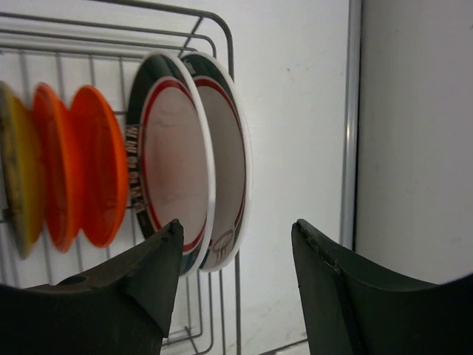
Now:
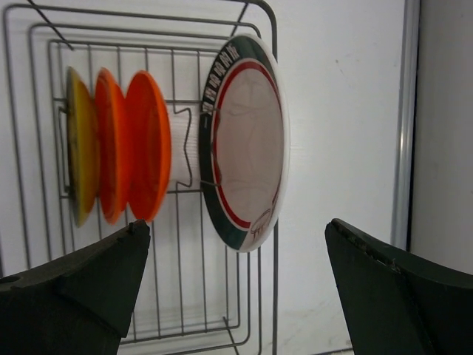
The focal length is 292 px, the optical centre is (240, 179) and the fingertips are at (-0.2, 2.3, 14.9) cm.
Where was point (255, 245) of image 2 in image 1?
[221, 267]
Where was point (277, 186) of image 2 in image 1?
[241, 203]
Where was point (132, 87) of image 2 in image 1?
[77, 101]
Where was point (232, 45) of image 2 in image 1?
[187, 61]
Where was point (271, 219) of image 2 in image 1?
[237, 237]
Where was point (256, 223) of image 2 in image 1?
[219, 242]
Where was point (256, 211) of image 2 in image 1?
[218, 230]
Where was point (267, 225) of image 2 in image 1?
[233, 244]
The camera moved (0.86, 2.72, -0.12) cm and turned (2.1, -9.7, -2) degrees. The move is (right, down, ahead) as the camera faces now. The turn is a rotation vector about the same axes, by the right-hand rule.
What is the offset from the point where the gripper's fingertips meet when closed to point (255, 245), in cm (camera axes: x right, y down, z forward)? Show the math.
Same point in image 1: (221, 267)
Lens distortion: small
Corrected for the turn = (221, 267) rotated by (-2.1, 9.7, 2) degrees = (267, 279)
Shift in y = 279 - 245 = 34 px
Pixels from centre = 279 - 179 = 100 px
Depth = (focal length * move down - pixels from centre * move ahead) / shift = (292 * 2.72 - 100 * (-0.12)) / 34 = (794.24 - (-12)) / 34 = 806.24 / 34 = 23.7 cm
Right of the camera = (x - centre x) * depth / focal length = (255 - 240) * 23.7 / 292 = 1.2 cm
Down from the camera = (y - centre y) * depth / focal length = (245 - 179) * 23.7 / 292 = 5.4 cm
From the fingertips = (right, down, depth) - fingertips = (1.2, 5.4, 23.7) - (-0.2, 2.3, 14.9) = (1.4, 3.1, 8.8) cm
If I closed now, would that point be between the fingertips? no
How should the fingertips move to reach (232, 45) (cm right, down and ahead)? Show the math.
Same point in image 1: (187, 61)
Lens distortion: small
Corrected for the turn = (187, 61) rotated by (-2.1, 9.7, 2) degrees = (241, 74)
Shift in y = 74 - 45 = 29 px
Pixels from centre = 74 - 179 = -105 px
Depth = (focal length * move down - pixels from centre * move ahead) / shift = (292 * 2.72 - (-105) * (-0.12)) / 29 = (794.24 - 12.6) / 29 = 781.64 / 29 = 27.0 cm
Right of the camera = (x - centre x) * depth / focal length = (232 - 240) * 27.0 / 292 = -0.7 cm
Down from the camera = (y - centre y) * depth / focal length = (45 - 179) * 27.0 / 292 = -12.4 cm
From the fingertips = (right, down, depth) - fingertips = (-0.7, -12.4, 27.0) - (-0.2, 2.3, 14.9) = (-0.5, -14.7, 12.1) cm
If I closed now, would that point be between the fingertips? no
